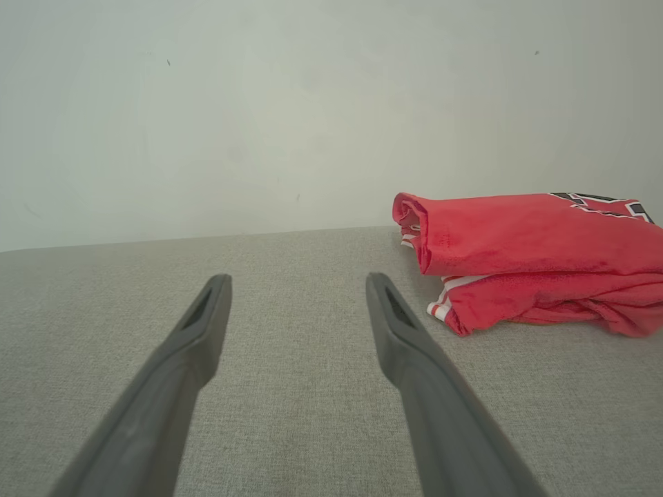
- lens-to-pixel (x=498, y=138) distance: 51.1 centimeters
- foreground pick, pixel (x=100, y=76) vs pixel (x=448, y=250): pixel (x=448, y=250)
- distance from pixel (x=511, y=70) to pixel (x=301, y=297): 43.3 centimeters
